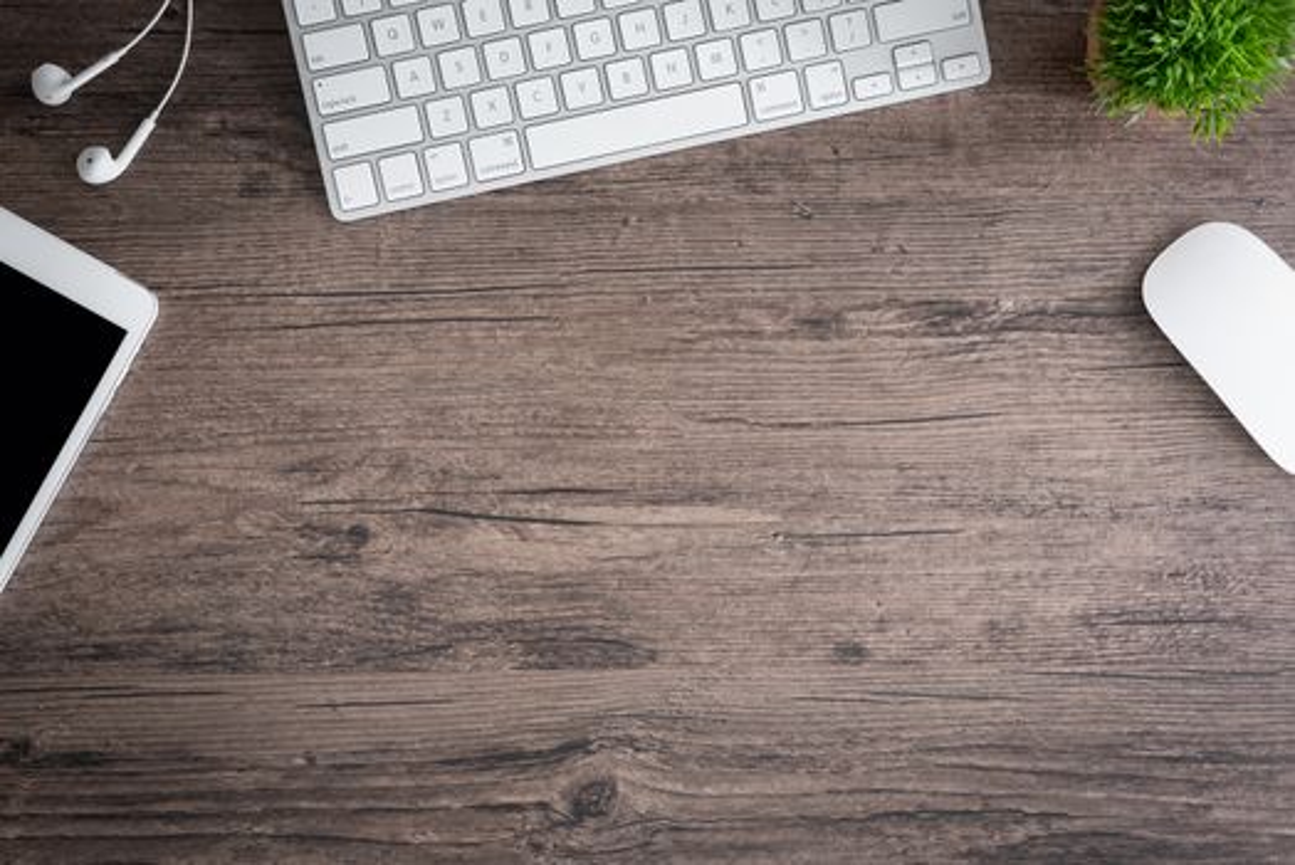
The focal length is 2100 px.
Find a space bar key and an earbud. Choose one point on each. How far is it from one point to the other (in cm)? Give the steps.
Space bar key: at (636, 127), depth ≈ 88.2 cm
Earbud: at (65, 82), depth ≈ 86.5 cm
Offset across the image ≈ 23.5 cm
Depth offset = 88.2 - 86.5 = 1.7 cm
Straight-line distance = √(offset across the image² + depth offset²) = √(23.5² + 1.7²) = 23.6 cm
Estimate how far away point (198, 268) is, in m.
0.884
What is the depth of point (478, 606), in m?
0.894
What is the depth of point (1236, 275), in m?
0.872
